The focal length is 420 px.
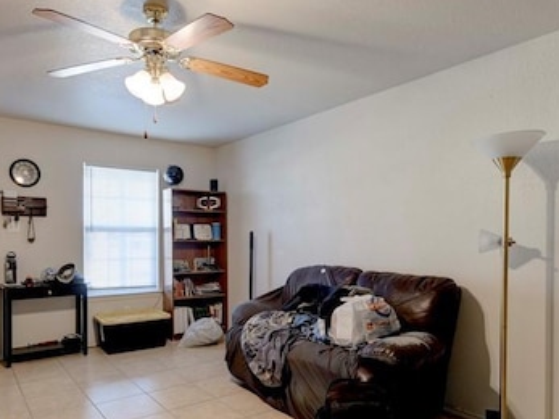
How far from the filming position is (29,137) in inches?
164

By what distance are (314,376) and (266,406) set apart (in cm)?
63

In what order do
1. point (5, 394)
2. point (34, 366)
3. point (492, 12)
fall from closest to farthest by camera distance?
point (492, 12) < point (5, 394) < point (34, 366)

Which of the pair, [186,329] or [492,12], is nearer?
[492,12]

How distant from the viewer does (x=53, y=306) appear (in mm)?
4177

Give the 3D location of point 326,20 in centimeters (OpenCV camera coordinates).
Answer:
(23, -102, 248)

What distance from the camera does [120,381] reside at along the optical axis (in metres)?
3.38

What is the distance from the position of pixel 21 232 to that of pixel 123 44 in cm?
282

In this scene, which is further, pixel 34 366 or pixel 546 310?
pixel 34 366

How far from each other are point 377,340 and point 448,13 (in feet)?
6.15

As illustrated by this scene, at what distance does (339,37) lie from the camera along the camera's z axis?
2708mm

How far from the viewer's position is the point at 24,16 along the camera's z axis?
7.36 ft

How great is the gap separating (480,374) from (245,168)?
3268 mm

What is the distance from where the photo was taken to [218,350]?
4.46m

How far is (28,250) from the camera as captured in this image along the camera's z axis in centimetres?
406

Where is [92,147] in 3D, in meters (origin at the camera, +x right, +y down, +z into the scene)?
(-2.11, -0.68, 4.59)

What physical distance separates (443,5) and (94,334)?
429cm

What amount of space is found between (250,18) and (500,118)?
1738 mm

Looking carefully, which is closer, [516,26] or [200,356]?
[516,26]

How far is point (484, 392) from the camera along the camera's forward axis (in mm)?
2881

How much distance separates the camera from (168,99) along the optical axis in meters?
2.37

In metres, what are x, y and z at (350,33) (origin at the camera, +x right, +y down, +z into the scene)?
(0.39, -1.02, 2.65)

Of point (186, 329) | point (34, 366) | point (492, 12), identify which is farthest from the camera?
point (186, 329)
